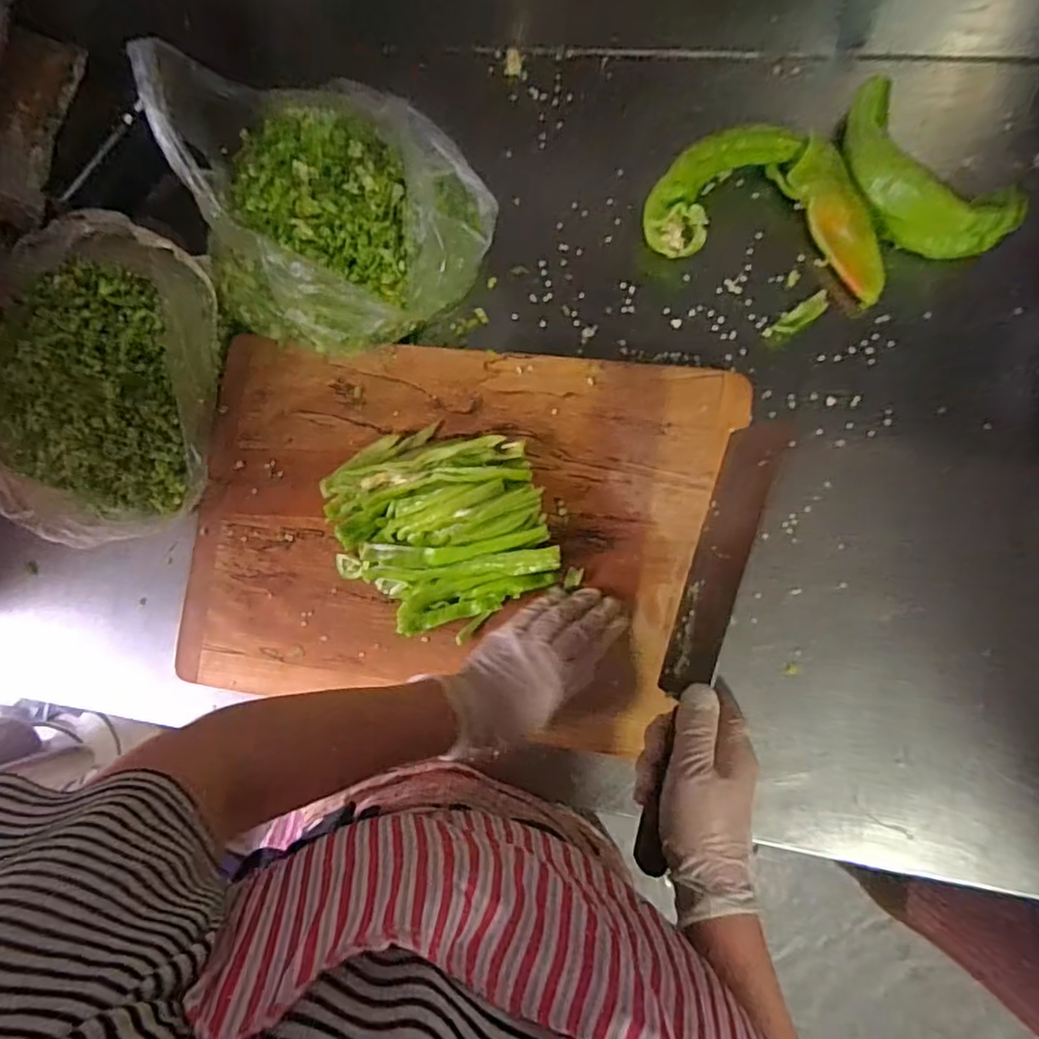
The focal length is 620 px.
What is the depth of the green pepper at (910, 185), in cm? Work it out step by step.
Edge pixels: (854, 94), (1014, 232)
Physical size ≈ 18.3 cm
Apparent size = √((1014 - 854)² + (232 - 94)²) = 211 px
Depth = focal length × physical size / apparent size = 620 × 18.3 / 211 = 53.8 cm
